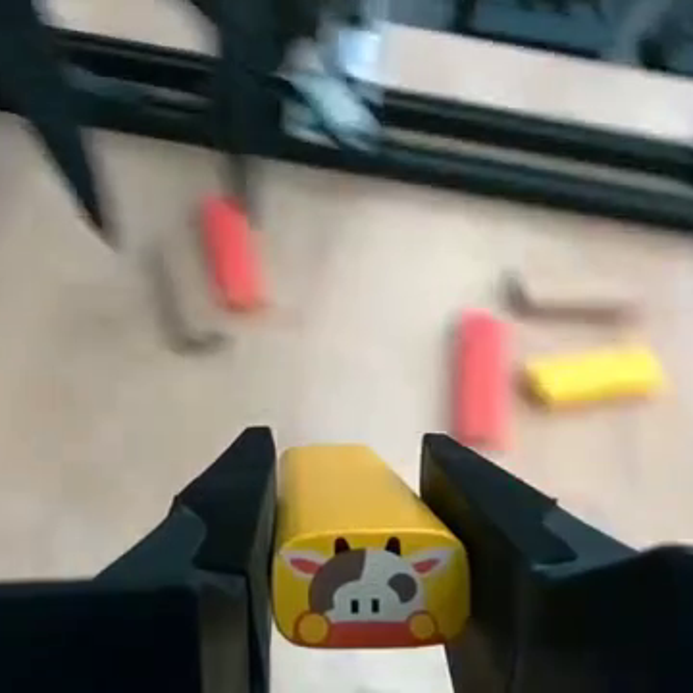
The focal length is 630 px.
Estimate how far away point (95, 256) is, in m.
0.368
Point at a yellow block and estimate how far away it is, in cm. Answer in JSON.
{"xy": [355, 487], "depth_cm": 8.8}
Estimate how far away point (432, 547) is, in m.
0.073
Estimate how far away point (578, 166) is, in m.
0.439
